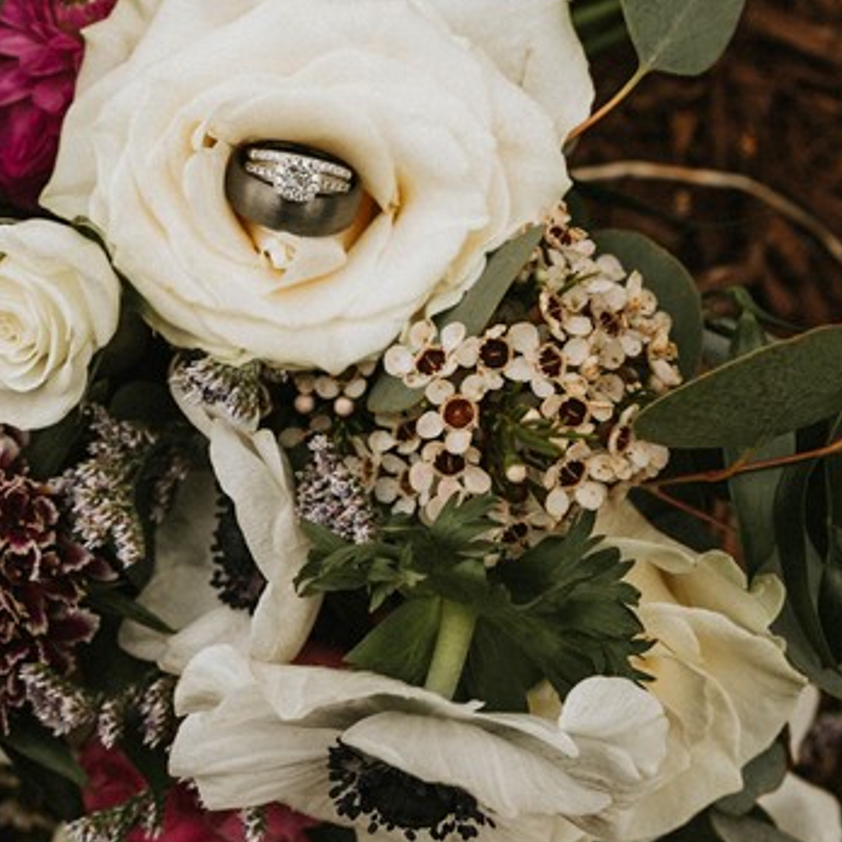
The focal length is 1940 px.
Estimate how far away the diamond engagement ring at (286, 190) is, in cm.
29.8
